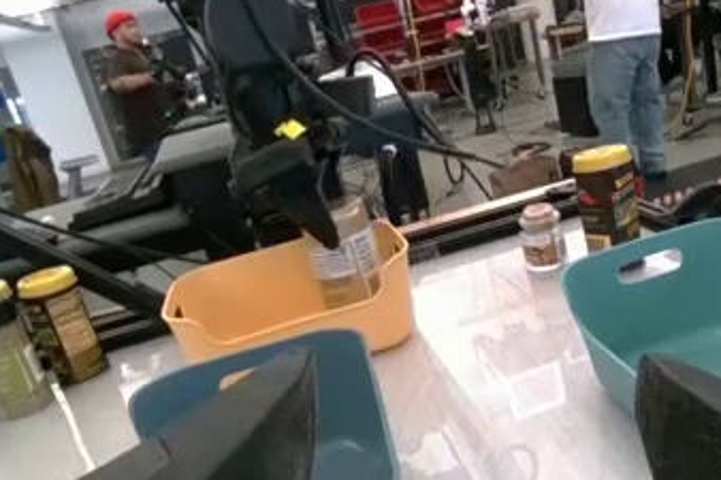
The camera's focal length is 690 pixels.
length (the yellow-lidded spice jar at (x=50, y=289)) (centimetres): 11
the yellow-lidded spice jar at (x=50, y=289) depth from viewpoint (centimetres): 65
